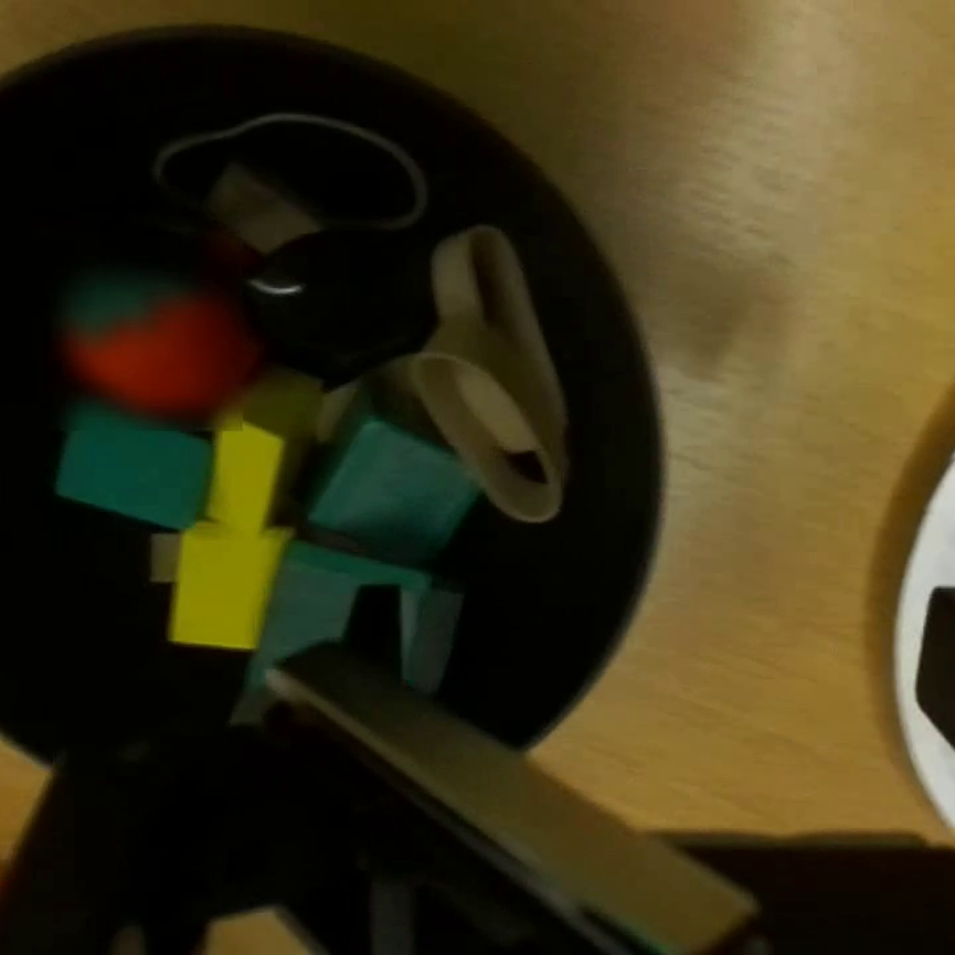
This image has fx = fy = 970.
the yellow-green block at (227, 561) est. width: 24 millimetres
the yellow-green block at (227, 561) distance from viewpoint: 240 millimetres
